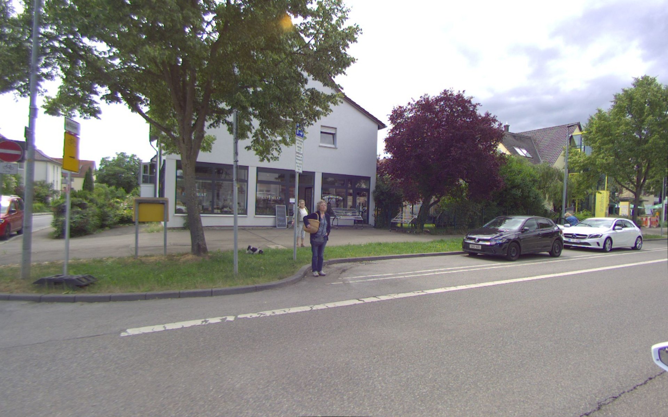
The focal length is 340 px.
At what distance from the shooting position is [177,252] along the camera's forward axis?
8.94 m

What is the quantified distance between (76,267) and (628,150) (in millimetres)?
28731

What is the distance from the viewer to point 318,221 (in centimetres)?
794

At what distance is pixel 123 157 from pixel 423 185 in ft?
187

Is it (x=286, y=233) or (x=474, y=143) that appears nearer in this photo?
(x=286, y=233)

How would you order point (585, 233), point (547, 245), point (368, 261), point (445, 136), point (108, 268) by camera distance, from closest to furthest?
point (108, 268) → point (368, 261) → point (547, 245) → point (585, 233) → point (445, 136)

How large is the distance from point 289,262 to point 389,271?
98.6 inches

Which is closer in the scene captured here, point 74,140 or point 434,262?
point 74,140

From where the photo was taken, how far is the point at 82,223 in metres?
14.8

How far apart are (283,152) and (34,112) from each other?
41.1ft

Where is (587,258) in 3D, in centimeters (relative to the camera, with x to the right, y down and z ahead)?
(834, 152, 1138)

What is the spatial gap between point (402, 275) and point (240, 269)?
12.0ft

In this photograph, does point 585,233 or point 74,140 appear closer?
point 74,140

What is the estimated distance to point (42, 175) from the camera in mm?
63226

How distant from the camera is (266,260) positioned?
863cm

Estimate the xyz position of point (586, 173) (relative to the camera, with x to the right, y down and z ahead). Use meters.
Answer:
(17.18, -2.49, 23.60)

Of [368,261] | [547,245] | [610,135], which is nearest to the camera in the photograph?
[368,261]

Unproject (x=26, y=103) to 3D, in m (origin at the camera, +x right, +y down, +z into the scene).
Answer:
(-5.65, -1.88, 6.24)

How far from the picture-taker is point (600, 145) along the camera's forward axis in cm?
2218

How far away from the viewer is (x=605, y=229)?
14.6 metres

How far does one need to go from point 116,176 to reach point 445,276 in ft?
202

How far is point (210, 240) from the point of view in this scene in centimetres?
1187

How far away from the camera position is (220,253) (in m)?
9.21
